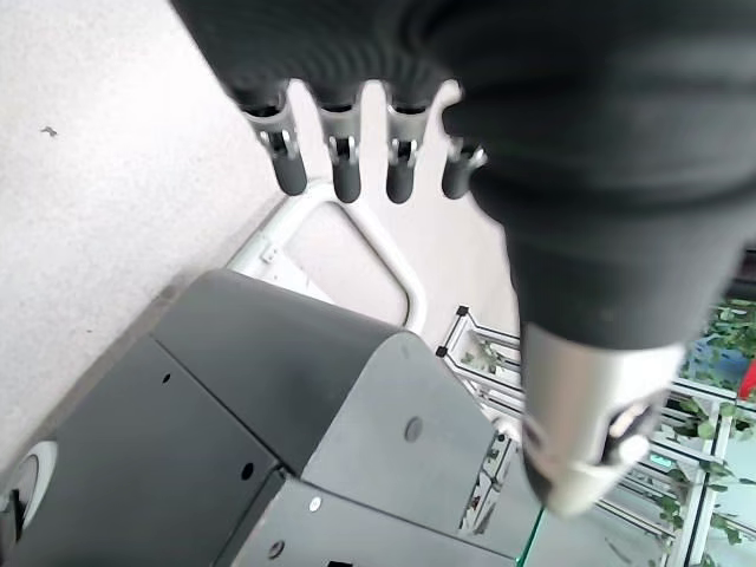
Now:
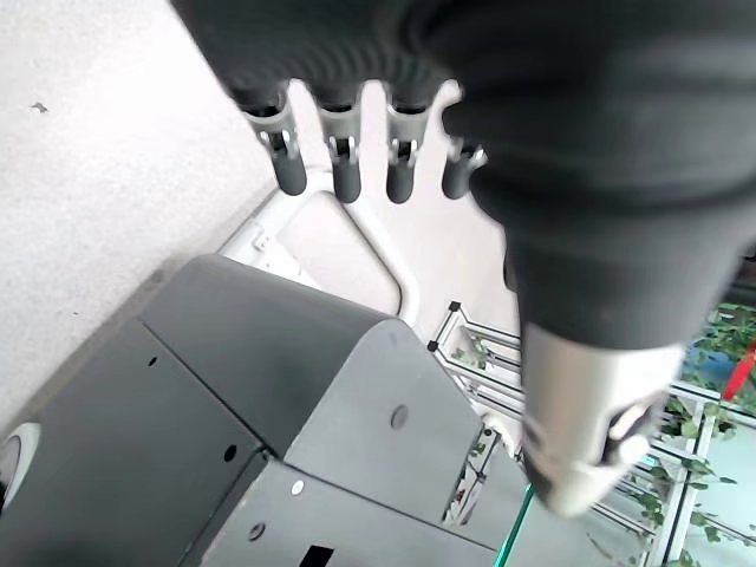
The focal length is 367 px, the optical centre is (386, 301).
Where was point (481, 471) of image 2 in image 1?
[495, 477]
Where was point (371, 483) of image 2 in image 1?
[387, 497]
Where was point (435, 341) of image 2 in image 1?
[444, 347]
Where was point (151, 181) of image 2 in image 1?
[160, 199]
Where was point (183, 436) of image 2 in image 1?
[200, 454]
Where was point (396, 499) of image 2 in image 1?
[412, 511]
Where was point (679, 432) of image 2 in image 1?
[696, 433]
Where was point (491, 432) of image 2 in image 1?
[505, 438]
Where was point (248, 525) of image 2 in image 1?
[268, 543]
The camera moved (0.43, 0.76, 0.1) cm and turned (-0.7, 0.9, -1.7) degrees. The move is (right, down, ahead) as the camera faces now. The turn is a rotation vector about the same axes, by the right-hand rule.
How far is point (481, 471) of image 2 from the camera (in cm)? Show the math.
In image 1: (495, 477)
Lens distortion: small
Without the rotation = (495, 477) rotated by (0.7, -0.9, 1.7) degrees = (483, 474)
Shift in y = 474 − 471 = 3 px, too small to triangulate
Depth by eye ≈ 51.7 cm
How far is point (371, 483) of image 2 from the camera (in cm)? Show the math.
In image 1: (387, 497)
Lens distortion: small
Without the rotation = (387, 497) rotated by (0.7, -0.9, 1.7) degrees = (376, 491)
Shift in y = 491 − 483 = 8 px, too small to triangulate
Depth by eye ≈ 33.7 cm
